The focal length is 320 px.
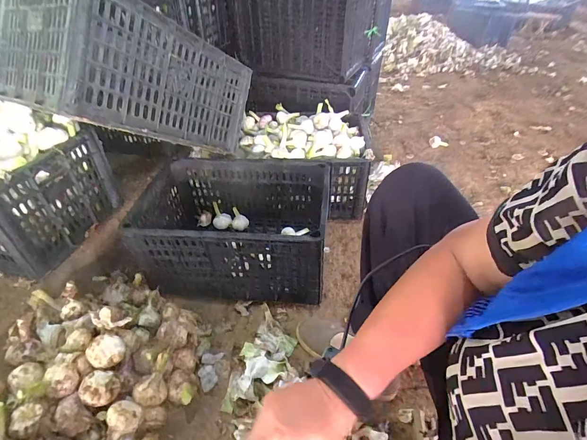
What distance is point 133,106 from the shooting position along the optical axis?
615 mm

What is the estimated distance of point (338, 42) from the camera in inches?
40.08

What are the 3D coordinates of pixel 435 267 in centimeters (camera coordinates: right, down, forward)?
(15.2, 5.1, 34.7)

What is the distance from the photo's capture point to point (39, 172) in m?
0.662

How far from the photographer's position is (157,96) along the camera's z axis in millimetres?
645

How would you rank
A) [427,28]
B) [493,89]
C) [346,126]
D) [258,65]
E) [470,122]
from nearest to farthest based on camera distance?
[346,126]
[258,65]
[470,122]
[493,89]
[427,28]

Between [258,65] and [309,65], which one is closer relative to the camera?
[309,65]

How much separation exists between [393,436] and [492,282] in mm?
440

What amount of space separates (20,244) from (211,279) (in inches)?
14.77

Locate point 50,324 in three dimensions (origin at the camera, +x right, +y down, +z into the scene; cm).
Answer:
(-48.0, 20.7, 64.0)

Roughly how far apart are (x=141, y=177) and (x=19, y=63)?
1.332 ft

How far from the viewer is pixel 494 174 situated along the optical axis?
121.6 centimetres

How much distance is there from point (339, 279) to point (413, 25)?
2227 millimetres

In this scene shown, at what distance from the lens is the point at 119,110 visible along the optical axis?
0.603 meters

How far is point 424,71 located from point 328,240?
1.668 metres

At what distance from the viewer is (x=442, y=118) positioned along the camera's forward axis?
1.558 meters

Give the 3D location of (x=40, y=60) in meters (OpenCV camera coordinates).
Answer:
(-0.443, -0.279, 0.567)

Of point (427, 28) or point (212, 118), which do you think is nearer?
point (212, 118)

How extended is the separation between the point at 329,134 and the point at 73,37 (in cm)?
61.3

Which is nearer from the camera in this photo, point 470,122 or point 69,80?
point 69,80

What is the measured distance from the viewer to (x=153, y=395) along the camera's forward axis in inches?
22.28

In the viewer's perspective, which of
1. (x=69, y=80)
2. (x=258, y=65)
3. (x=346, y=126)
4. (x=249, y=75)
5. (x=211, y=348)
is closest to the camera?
(x=69, y=80)

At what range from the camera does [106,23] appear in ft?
1.711
